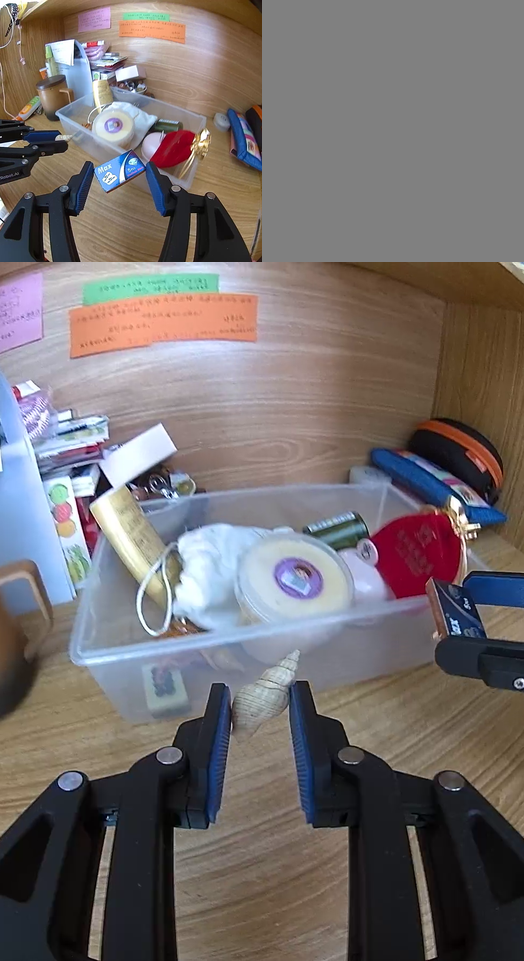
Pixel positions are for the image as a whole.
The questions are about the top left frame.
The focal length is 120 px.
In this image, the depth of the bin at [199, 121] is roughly 22.2cm.
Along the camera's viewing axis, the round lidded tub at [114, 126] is 19.3cm out.
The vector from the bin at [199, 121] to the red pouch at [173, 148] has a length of 11.6cm.
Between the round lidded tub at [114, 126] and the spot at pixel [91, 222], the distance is 15.3cm.
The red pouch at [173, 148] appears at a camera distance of 15.3cm.
